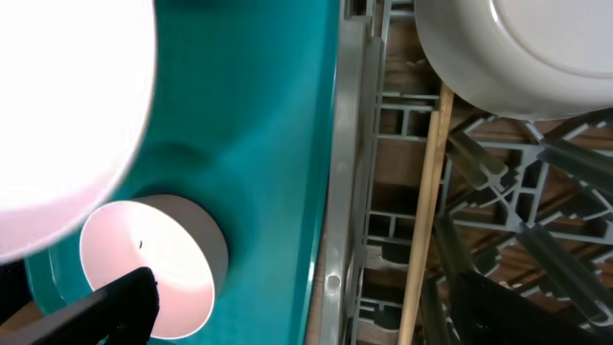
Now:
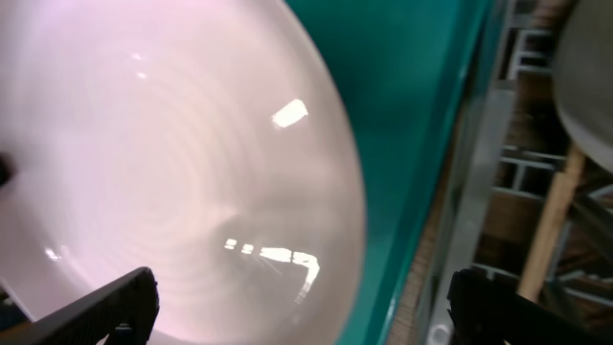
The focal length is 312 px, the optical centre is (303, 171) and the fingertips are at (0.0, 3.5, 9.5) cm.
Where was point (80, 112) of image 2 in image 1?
out of view
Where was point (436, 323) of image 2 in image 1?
[329, 271]
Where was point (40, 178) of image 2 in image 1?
out of view
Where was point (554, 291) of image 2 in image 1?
[443, 225]
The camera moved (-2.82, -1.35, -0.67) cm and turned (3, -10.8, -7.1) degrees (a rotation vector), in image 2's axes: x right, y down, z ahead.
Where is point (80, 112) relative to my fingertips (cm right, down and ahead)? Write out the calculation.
In image 1: out of view, so can't triangulate
Depth by eye: about 13.2 cm
Right of the camera: about -9.6 cm
Down from the camera: about -2.5 cm
Offset = (right, down, depth) - fingertips = (-9.6, -2.5, 13.2) - (0.0, 3.5, 9.5) = (-9.6, -6.0, 3.7) cm
If I closed now, would that point be between the fingertips? no
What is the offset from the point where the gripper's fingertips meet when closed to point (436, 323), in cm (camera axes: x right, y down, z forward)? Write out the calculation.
In image 1: (329, 271)
Lens distortion: small
With the camera's turn undone = (329, 271) rotated by (-3, 10.8, 7.1) degrees = (376, 299)
Parallax in x = 376 - 436 = -60 px
Pixels from centre = 376 - 303 = 73 px
Depth = (focal length * move right - pixels from centre * move ahead) / parallax = (312 * (-2.82) - 73 * (-0.67)) / (-60) = (-879.84 - (-48.91)) / (-60) = -830.93 / (-60) = 13.8 cm
Right of the camera = (x - centre x) * depth / focal length = (436 - 303) * 13.8 / 312 = 5.9 cm
Down from the camera = (y - centre y) * depth / focal length = (323 - 171) * 13.8 / 312 = 6.7 cm
Offset = (right, down, depth) - fingertips = (5.9, 6.7, 13.8) - (0.0, 3.5, 9.5) = (5.9, 3.2, 4.3) cm
If I closed now, would that point be between the fingertips? no
